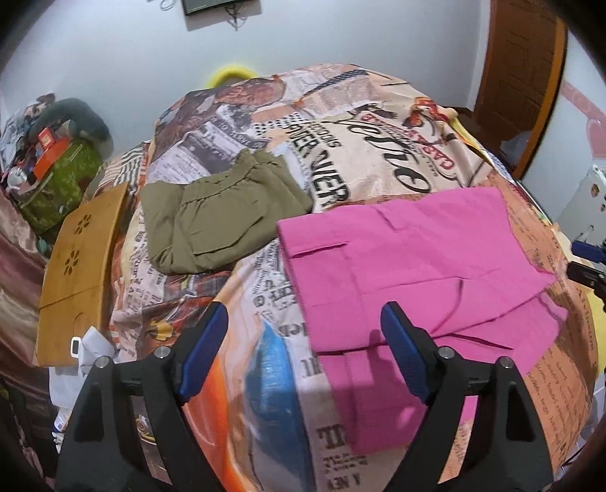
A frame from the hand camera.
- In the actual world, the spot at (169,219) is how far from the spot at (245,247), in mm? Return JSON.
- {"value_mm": 156}
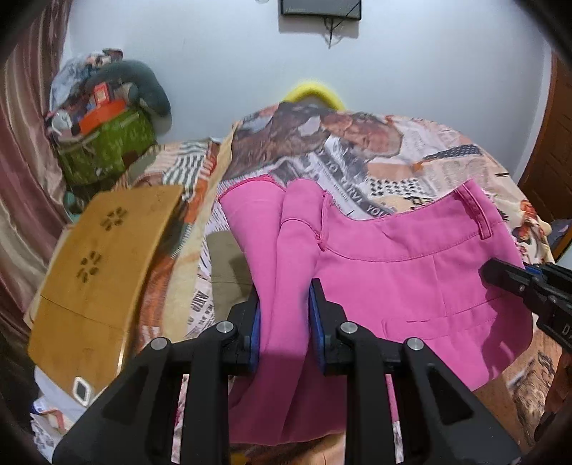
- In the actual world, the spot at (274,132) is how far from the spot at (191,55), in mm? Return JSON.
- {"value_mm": 1011}
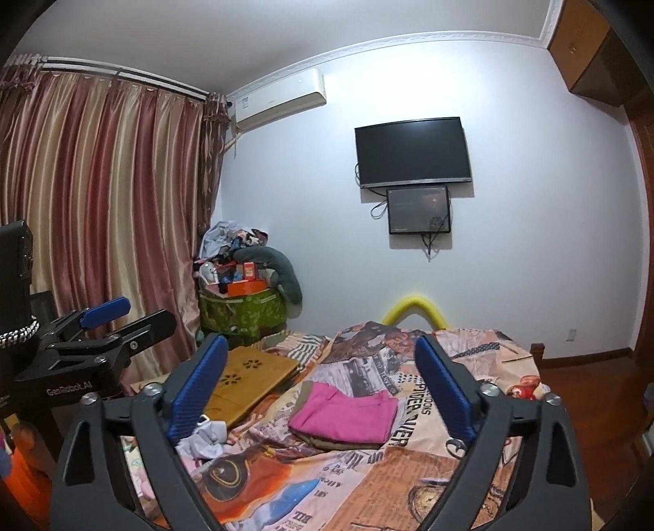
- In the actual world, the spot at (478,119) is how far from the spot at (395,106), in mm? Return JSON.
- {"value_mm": 595}
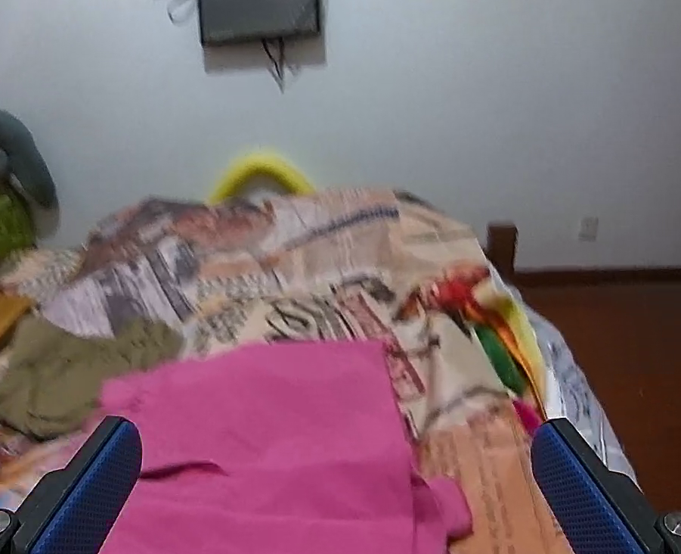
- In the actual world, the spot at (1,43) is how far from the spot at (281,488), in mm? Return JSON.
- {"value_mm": 2030}
